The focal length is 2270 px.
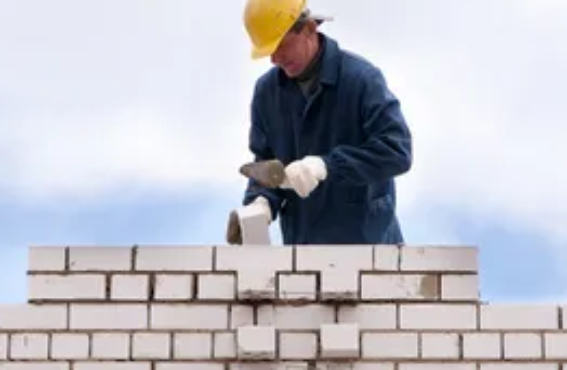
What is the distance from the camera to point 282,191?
444 inches

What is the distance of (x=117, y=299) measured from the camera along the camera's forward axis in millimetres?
10344

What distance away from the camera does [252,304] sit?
1032 centimetres

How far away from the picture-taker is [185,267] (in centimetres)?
1035

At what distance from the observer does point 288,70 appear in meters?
11.2

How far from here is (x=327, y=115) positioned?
1119cm

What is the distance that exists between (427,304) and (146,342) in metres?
1.28

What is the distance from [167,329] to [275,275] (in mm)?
547

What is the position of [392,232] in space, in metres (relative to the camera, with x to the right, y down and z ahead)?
(0.55, 0.24, 11.48)

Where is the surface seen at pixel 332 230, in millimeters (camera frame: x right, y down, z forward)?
(241, 225, 11222)

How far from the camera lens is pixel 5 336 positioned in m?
10.3

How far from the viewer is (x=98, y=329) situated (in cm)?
1030

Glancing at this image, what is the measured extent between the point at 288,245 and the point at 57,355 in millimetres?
1213

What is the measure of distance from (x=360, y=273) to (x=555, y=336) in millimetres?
924

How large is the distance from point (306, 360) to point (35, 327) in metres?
1.24

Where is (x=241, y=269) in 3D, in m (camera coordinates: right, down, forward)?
(-0.19, 0.38, 10.33)

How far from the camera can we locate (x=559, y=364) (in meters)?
10.2

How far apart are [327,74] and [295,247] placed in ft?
3.77
